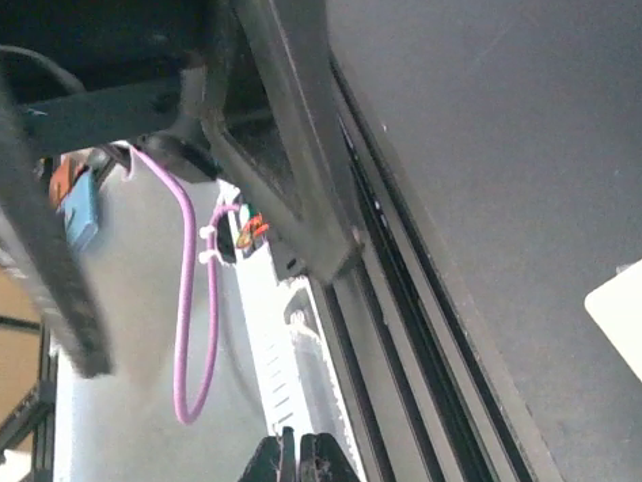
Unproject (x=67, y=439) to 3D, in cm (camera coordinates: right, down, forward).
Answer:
(-30.9, 24.1, 61.0)

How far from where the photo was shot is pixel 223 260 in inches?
18.29

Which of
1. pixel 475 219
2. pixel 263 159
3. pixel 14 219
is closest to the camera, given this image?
pixel 14 219

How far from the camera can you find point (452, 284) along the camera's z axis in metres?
0.30

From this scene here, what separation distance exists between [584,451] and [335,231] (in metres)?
0.19

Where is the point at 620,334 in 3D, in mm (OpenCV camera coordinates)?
(128, 40, 232)

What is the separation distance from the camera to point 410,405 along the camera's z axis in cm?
29.3

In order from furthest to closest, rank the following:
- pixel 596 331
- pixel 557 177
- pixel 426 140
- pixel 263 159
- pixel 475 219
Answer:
pixel 426 140 → pixel 475 219 → pixel 557 177 → pixel 596 331 → pixel 263 159

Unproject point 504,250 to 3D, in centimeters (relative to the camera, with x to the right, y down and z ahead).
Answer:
(9.6, 0.5, 28.7)

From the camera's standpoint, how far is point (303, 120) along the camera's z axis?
10.7cm

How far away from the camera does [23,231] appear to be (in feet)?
0.26

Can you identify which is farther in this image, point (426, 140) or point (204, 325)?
point (204, 325)

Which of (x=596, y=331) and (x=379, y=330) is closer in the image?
(x=596, y=331)

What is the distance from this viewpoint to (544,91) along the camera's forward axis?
0.991 feet

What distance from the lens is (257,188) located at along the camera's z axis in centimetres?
13.9

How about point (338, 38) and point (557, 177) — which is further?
point (338, 38)

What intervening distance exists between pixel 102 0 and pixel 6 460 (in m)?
0.83

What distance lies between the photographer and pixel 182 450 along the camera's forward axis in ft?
1.42

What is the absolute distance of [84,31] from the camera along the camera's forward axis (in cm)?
12.5

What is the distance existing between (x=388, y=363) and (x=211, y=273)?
20.8 centimetres

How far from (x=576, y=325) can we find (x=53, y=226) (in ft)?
0.77

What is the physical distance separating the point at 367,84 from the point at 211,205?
19.4 centimetres

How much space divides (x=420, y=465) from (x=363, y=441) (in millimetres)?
39
